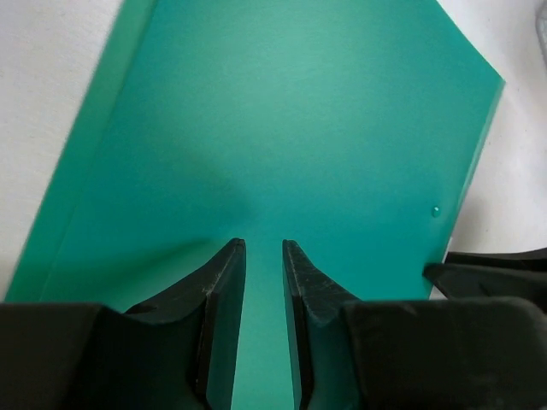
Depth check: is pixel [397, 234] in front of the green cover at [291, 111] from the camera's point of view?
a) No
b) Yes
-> a
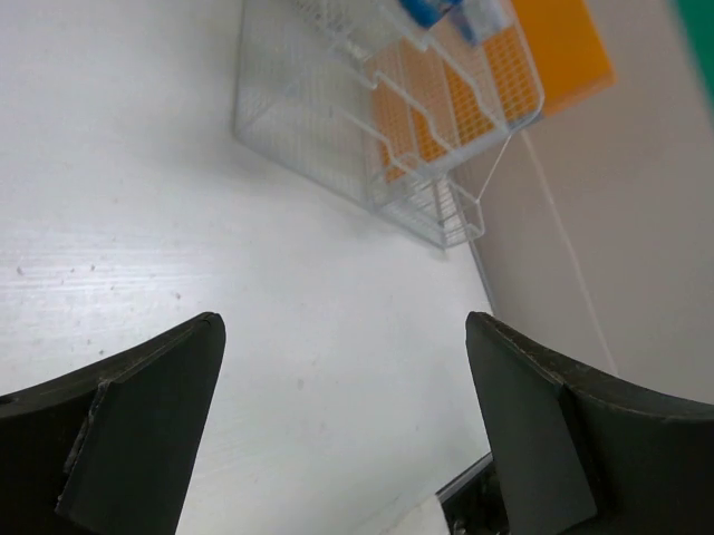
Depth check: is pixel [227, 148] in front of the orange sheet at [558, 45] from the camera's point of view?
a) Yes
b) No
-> a
